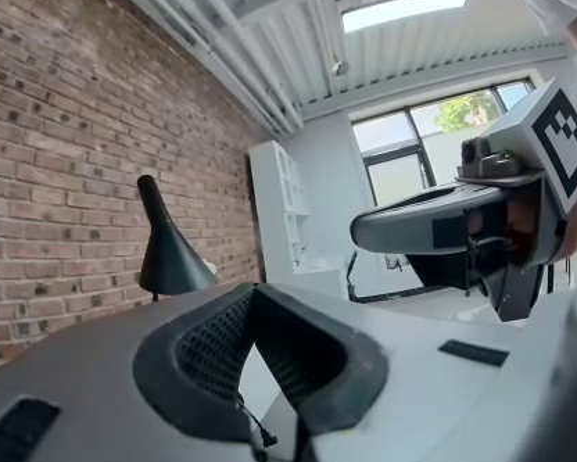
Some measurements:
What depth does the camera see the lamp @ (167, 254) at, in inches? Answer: about 13.5 in
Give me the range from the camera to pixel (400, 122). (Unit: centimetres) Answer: about 296.4 cm
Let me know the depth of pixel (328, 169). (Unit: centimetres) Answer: about 290.4 cm
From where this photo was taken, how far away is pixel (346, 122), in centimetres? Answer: about 287.2 cm
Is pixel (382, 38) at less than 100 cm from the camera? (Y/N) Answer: N
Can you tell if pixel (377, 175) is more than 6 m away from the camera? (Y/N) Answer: N
